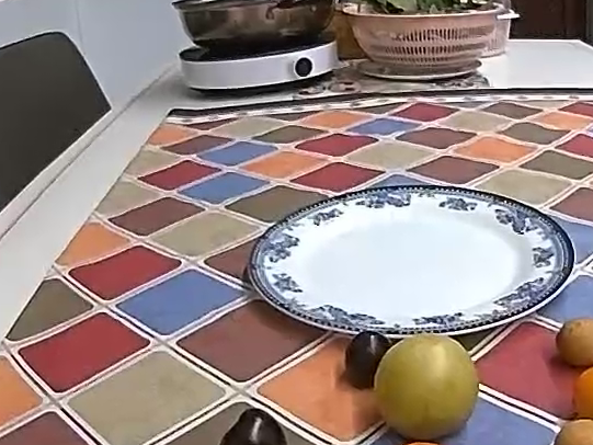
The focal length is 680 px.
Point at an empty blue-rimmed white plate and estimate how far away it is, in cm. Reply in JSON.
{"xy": [411, 235], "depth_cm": 49.4}
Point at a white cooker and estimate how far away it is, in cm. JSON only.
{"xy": [254, 35], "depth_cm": 92.5}
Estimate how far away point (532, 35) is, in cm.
246.2
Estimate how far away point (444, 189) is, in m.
0.537
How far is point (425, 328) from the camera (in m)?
0.367
